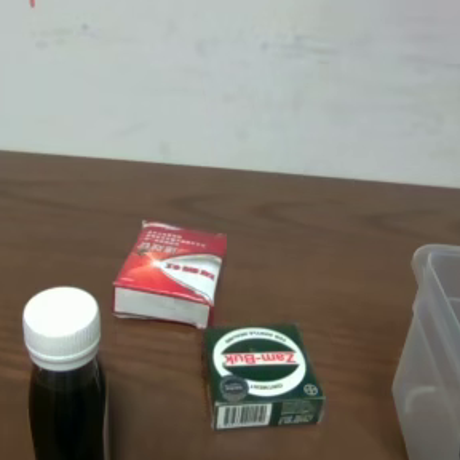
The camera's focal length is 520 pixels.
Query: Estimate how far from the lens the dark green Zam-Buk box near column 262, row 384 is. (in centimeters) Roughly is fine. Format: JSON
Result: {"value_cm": 30}
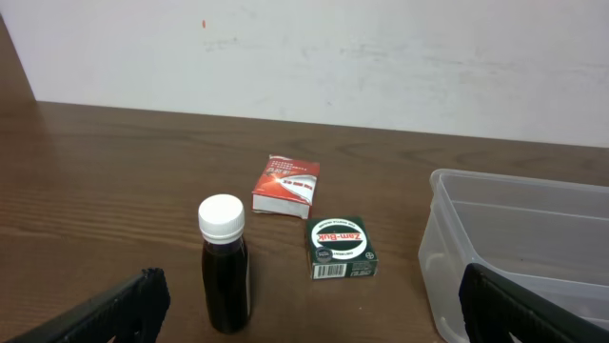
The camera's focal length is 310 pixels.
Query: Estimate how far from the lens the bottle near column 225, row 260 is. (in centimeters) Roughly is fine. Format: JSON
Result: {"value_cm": 21}
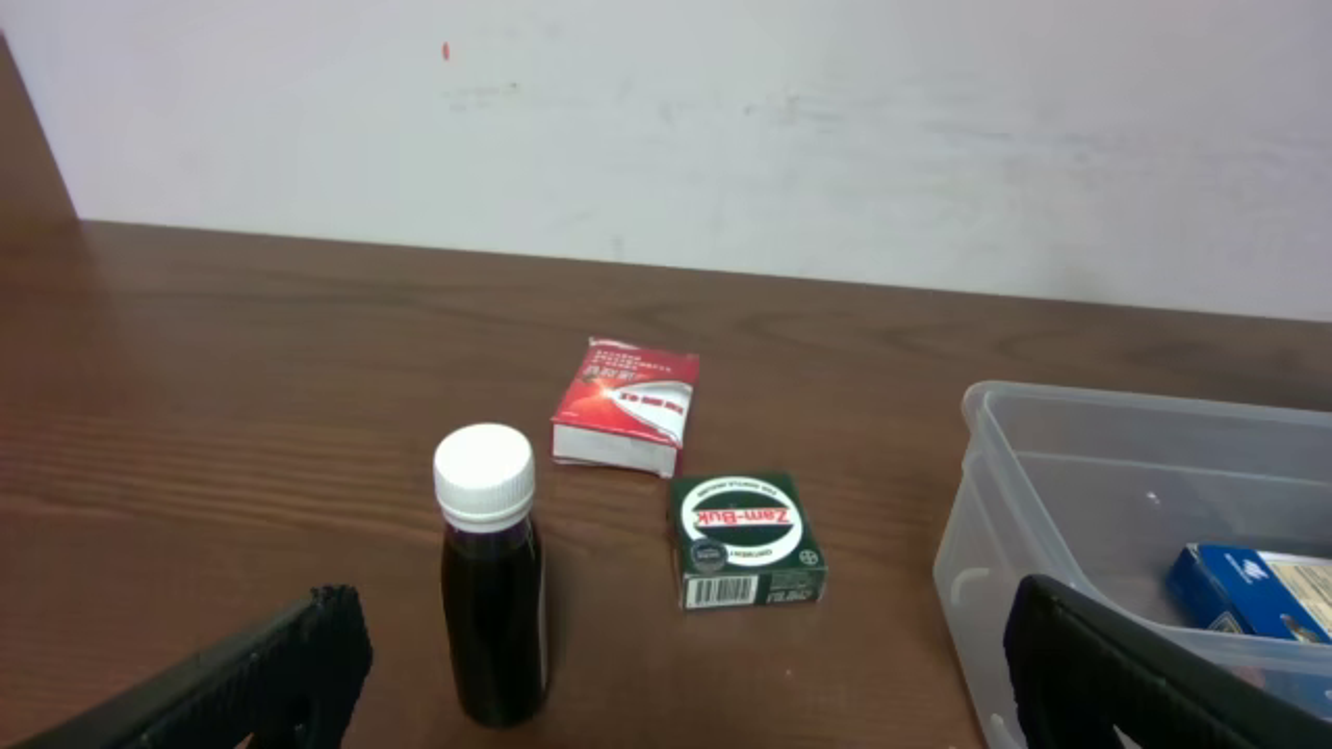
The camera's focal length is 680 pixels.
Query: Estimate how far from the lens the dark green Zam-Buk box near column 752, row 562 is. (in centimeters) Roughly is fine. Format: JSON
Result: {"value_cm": 29}
